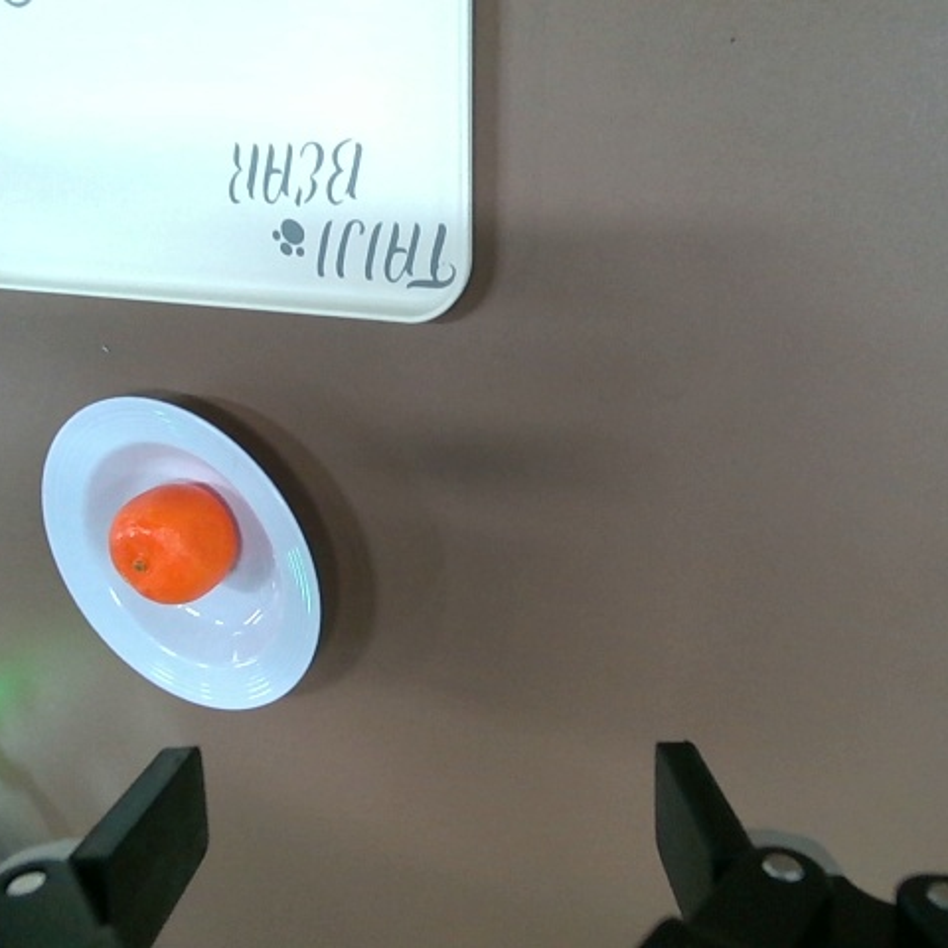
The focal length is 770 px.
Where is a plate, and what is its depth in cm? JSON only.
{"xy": [273, 662], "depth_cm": 48.8}
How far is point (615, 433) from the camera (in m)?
0.377
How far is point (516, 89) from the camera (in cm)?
33.8
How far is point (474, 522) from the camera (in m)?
0.427
